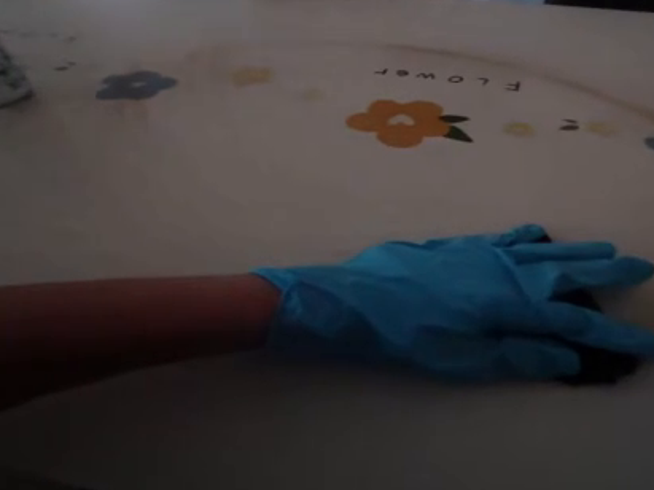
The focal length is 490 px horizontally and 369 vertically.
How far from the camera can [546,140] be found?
0.396 meters

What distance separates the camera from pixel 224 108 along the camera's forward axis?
0.471 metres

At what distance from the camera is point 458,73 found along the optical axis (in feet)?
1.603

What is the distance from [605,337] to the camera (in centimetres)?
25.0

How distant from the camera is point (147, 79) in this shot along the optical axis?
52.2 cm

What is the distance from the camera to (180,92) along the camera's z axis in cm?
50.0

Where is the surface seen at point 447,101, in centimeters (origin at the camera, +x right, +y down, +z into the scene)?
(11.8, -18.5, 45.1)

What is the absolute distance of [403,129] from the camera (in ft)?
1.391

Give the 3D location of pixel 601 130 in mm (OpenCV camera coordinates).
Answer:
(248, -133, 400)

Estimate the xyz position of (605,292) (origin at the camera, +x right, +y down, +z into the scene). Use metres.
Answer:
(0.161, 0.036, 0.281)

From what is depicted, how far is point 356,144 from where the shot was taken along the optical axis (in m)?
0.414

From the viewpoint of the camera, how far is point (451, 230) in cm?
32.2
